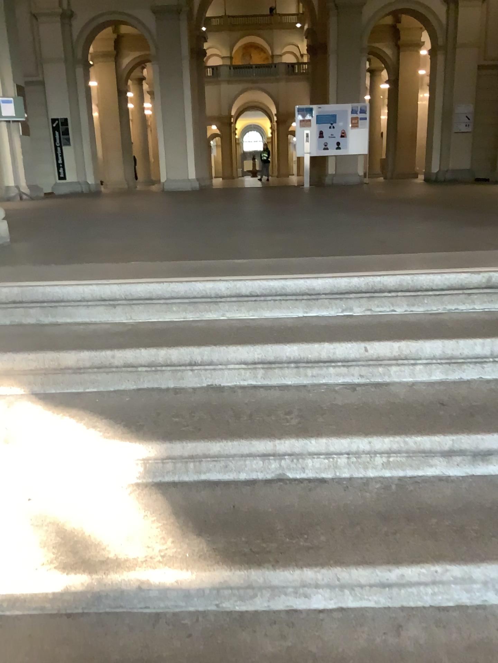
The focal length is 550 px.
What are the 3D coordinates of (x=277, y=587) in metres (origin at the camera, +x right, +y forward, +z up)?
(0.07, 1.22, -0.58)

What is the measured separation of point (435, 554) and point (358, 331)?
0.74 metres

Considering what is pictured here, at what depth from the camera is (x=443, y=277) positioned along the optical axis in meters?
1.94

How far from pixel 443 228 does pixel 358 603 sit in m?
2.37

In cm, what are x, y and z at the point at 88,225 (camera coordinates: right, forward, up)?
(-109, 377, 67)

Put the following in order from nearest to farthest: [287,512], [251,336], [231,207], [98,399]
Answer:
[287,512] < [98,399] < [251,336] < [231,207]

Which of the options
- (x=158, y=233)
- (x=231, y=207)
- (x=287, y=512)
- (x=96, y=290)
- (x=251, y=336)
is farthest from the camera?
(x=231, y=207)

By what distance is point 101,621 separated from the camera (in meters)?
1.22

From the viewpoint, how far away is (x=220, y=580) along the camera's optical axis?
116 cm

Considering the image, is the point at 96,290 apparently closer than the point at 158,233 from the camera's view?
Yes

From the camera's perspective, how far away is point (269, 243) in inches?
109

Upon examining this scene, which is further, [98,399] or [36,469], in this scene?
[98,399]

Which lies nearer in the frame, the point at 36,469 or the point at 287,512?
the point at 287,512

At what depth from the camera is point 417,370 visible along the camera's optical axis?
1703 millimetres

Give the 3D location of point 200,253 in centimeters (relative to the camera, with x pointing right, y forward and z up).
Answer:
(-22, 250, 32)

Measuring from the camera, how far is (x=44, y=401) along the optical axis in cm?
163

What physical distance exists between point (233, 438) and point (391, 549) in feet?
1.51

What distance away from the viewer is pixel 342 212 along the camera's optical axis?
158 inches

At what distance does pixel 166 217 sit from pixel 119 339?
2443 millimetres

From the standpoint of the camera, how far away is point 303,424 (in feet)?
4.87

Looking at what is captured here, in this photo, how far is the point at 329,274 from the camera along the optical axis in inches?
77.5

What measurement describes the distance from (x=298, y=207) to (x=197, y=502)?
3.40 m

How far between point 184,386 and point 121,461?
1.04 ft
